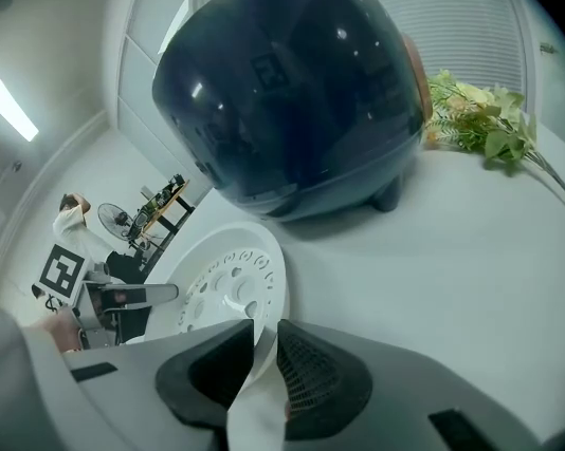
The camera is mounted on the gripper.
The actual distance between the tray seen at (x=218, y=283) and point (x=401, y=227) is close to 23 cm.
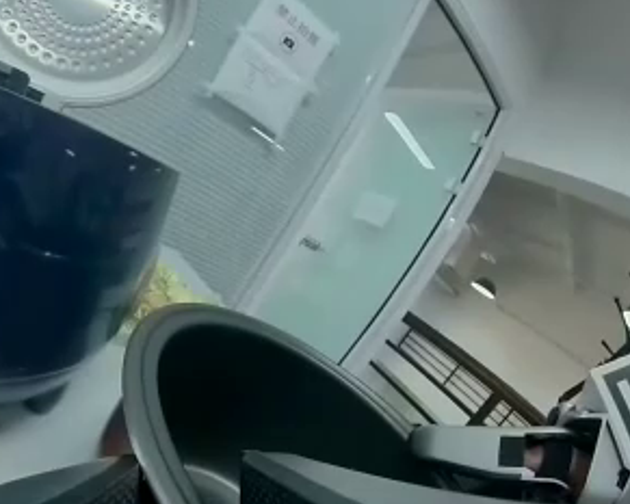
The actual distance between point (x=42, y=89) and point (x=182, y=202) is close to 87 cm.
